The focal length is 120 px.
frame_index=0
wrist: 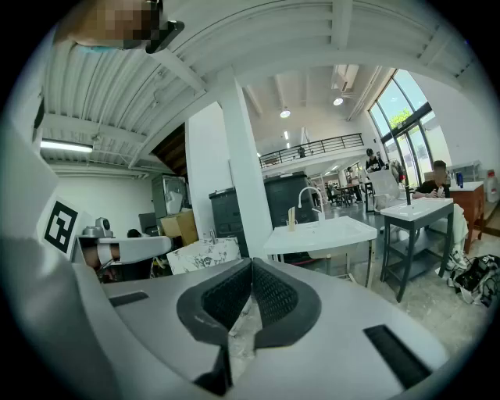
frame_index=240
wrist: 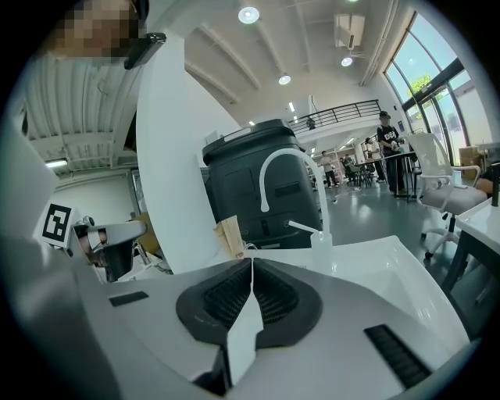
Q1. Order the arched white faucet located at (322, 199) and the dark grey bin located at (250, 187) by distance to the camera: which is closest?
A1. The arched white faucet.

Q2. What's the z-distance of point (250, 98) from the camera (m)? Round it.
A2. 4.6 m.

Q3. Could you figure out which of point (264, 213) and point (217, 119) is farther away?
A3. Point (217, 119).

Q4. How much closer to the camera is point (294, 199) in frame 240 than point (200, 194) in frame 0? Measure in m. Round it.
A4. 1.1 m.

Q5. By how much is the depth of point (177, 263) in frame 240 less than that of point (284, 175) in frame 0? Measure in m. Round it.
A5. 0.8 m.

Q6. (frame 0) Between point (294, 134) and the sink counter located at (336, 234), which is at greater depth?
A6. Point (294, 134).

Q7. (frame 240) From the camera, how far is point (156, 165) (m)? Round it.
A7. 0.4 m.

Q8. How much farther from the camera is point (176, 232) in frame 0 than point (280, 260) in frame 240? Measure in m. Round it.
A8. 1.0 m.

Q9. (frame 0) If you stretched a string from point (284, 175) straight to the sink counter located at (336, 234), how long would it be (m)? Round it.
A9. 0.7 m.

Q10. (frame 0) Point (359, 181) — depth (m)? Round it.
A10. 3.5 m.

